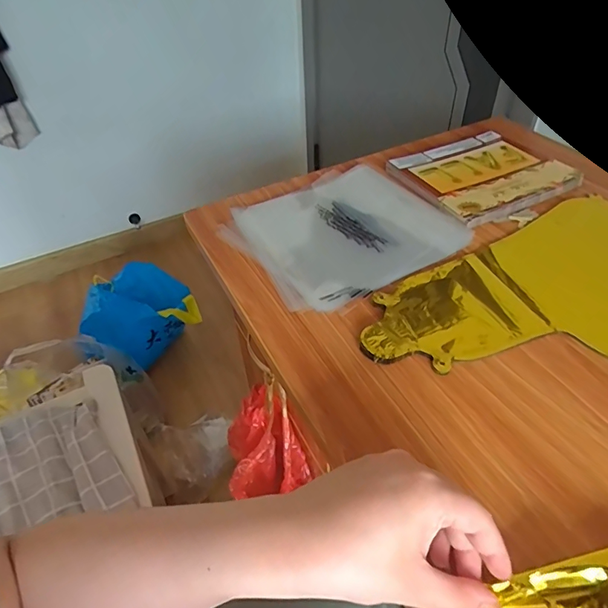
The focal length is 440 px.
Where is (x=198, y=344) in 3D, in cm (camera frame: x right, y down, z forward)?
(-39.9, 15.5, 168.5)

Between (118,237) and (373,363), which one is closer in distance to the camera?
(373,363)

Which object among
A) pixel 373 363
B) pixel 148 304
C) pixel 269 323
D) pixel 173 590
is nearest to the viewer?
pixel 173 590

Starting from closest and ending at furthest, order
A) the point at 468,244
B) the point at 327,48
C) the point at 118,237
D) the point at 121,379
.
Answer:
the point at 468,244 < the point at 121,379 < the point at 327,48 < the point at 118,237

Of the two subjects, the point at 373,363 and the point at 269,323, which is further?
the point at 269,323

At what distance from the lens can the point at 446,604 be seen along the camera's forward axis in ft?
0.805

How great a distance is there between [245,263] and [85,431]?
0.423 meters

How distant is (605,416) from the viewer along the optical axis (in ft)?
1.123

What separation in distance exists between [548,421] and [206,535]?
0.263m

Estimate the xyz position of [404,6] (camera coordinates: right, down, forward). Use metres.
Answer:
(0.297, -0.879, 1.313)

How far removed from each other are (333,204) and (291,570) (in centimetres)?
41.3

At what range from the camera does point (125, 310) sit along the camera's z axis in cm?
129.4

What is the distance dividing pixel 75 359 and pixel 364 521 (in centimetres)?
115.6

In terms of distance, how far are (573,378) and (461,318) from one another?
10.3cm

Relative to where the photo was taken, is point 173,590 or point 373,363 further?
point 373,363

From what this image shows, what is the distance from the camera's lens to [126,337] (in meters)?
1.302

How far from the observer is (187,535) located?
0.269m

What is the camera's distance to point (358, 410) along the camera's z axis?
0.352 meters

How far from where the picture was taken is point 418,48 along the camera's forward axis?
4.573ft

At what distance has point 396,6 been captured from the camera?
4.316 feet

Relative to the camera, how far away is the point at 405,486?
24.3 cm

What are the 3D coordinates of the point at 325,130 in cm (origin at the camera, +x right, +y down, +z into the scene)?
(7.9, -64.1, 164.0)

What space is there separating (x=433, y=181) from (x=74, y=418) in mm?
673
